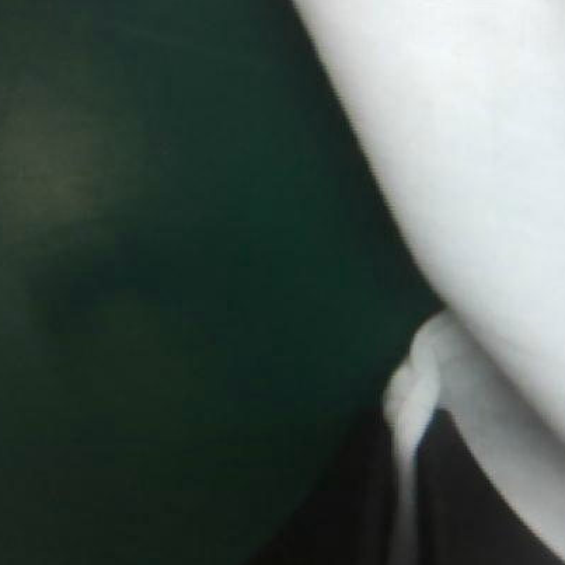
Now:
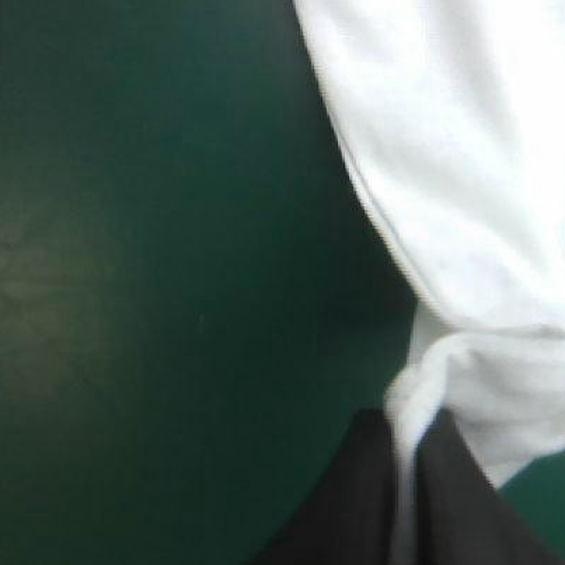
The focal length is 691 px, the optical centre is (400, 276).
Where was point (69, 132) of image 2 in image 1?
out of view
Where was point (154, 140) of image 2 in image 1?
out of view
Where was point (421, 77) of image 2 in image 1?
out of view
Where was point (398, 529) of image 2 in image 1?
on the gripper
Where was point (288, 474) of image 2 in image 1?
[183, 504]
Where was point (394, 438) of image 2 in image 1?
on the gripper
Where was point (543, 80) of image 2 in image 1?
out of view
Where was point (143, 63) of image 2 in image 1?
out of view
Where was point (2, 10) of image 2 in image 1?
out of view
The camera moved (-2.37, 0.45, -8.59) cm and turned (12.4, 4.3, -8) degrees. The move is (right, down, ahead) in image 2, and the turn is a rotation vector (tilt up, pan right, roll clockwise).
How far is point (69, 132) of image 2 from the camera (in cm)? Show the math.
In image 1: out of view, so can't triangulate
Depth by eye: about 17.3 cm
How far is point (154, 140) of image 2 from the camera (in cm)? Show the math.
In image 1: out of view, so can't triangulate
Depth by eye: about 17.6 cm
